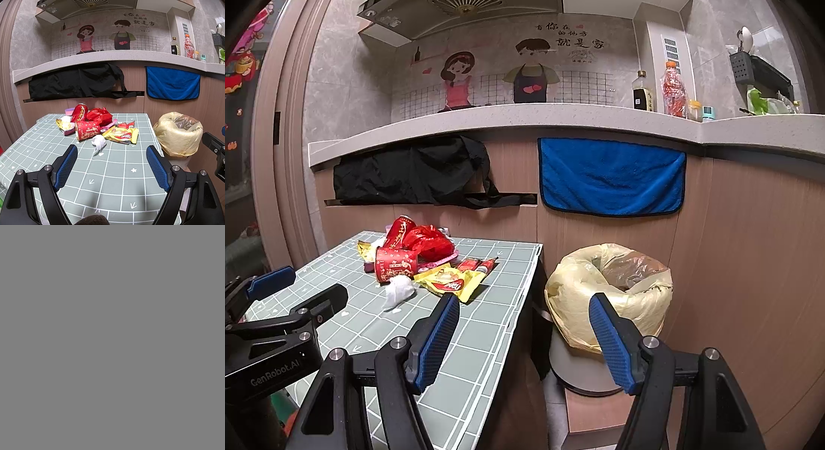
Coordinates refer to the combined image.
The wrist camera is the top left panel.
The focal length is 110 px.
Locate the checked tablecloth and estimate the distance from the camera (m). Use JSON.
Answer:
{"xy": [120, 181], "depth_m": 0.206}

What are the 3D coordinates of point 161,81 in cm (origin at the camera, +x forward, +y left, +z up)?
(49.4, -25.2, 16.3)

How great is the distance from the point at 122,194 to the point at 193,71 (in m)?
0.673

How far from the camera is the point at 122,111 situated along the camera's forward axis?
58.7 cm

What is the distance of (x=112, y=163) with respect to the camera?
264mm

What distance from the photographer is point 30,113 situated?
2.161 feet

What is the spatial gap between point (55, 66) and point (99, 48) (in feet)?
2.147

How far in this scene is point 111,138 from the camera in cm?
35.2

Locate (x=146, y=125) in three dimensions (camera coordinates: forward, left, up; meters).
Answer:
(0.451, -0.152, -0.056)

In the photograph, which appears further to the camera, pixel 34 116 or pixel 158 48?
pixel 158 48

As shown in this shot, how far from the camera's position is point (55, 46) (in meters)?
0.969

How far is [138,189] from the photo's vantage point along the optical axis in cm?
18.2

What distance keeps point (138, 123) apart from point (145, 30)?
3.337 ft

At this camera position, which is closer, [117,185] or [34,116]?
[117,185]

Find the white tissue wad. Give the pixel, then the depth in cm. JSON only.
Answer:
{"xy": [99, 141], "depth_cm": 30.2}

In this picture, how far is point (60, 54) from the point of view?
1008mm

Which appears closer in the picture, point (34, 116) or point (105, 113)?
point (105, 113)

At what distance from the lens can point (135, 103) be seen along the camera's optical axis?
0.565m

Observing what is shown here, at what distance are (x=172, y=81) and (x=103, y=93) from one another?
0.378 metres
